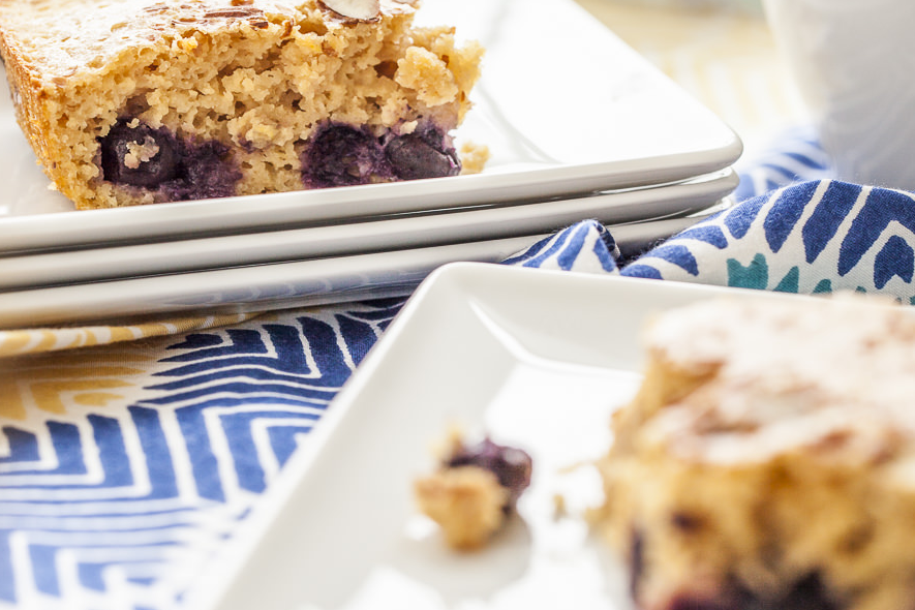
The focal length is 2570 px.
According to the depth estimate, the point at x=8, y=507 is 34.1 cm from the camera.
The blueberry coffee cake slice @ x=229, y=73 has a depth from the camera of 41.2 cm.
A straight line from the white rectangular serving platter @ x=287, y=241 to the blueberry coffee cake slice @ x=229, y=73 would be 4.0 cm long.
